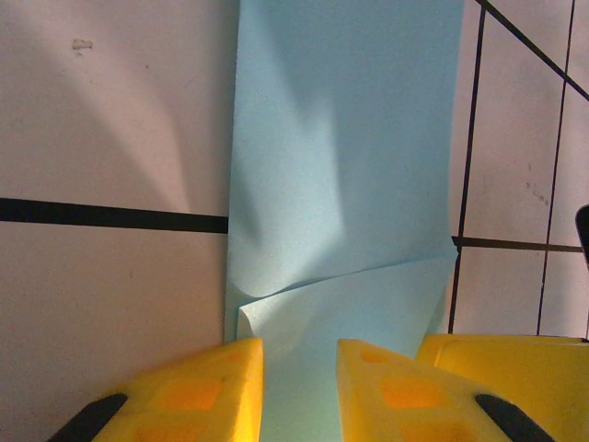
**Before grasping the light-blue paper sheet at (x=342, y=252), what lateral and vertical alignment move is needed (cm)?**
right by 1.4 cm, up by 1.5 cm

**how far forward along the tool axis is the light-blue paper sheet relative to the finger tips
Options: 5.5 cm | 2.7 cm | 11.2 cm**
2.7 cm

